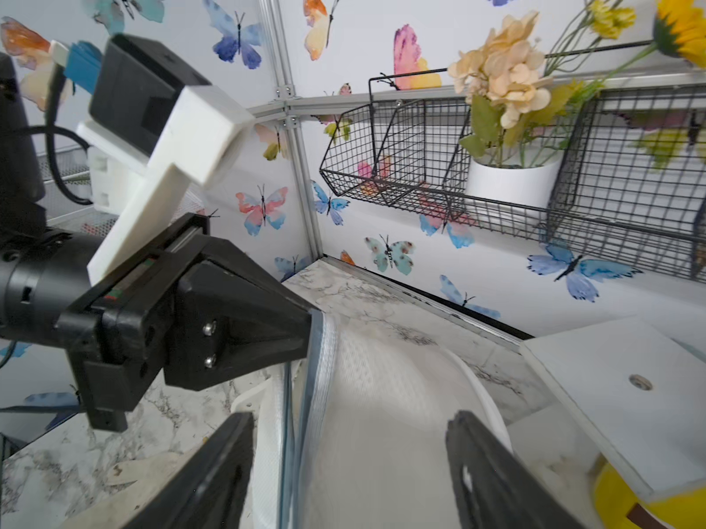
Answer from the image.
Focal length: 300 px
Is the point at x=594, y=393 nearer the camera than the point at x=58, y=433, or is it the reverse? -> point at x=594, y=393
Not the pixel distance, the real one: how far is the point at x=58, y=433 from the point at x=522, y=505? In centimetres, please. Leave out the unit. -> 73.7
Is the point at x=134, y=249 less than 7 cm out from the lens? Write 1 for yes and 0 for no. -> 0
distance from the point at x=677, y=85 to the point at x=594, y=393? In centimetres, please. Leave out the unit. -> 28.4
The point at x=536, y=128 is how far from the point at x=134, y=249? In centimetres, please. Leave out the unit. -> 36.7
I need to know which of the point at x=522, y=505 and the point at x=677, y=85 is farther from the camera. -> point at x=677, y=85
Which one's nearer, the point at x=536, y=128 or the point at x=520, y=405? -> point at x=536, y=128
